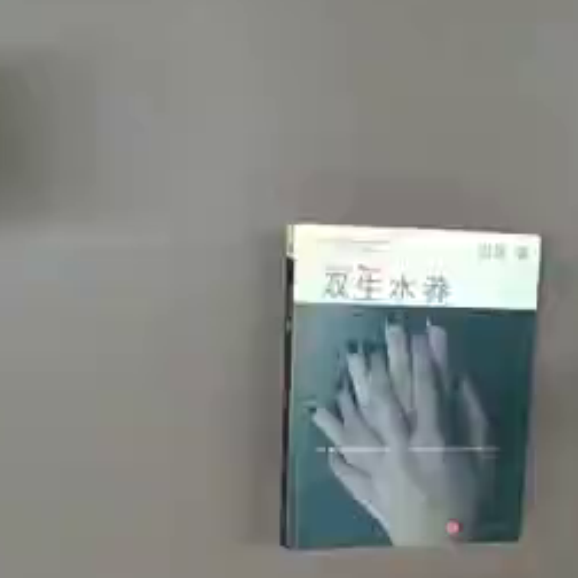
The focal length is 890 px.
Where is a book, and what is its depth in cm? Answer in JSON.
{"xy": [411, 322], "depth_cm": 58.1}
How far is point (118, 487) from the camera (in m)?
0.619
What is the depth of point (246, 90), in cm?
58.3
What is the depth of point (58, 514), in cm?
62.1
